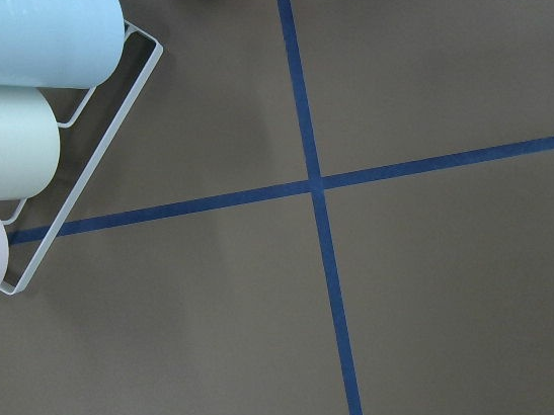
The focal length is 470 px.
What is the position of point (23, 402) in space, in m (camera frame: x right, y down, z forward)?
(-0.204, 0.157, 0.381)

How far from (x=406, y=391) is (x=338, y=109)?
0.742 ft

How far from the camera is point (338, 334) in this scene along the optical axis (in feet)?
1.209

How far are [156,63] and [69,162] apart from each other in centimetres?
10.3

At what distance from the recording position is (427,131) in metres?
0.361

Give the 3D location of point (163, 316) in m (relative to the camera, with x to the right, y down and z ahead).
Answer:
(-0.090, 0.086, 0.374)

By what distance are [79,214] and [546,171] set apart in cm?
36.5

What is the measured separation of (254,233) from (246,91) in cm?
11.1

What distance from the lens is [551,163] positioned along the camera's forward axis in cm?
35.8

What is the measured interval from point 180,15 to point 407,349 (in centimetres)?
31.5

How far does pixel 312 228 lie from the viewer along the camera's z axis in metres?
0.367

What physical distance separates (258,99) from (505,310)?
0.826ft

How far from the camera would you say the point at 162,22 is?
1.205 feet

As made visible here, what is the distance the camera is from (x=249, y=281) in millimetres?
370

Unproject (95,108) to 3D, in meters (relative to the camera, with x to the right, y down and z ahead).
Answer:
(-0.141, -0.077, 0.369)

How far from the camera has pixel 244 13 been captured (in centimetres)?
36.5

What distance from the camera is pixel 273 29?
0.364 m

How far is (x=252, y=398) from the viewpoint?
37.3cm
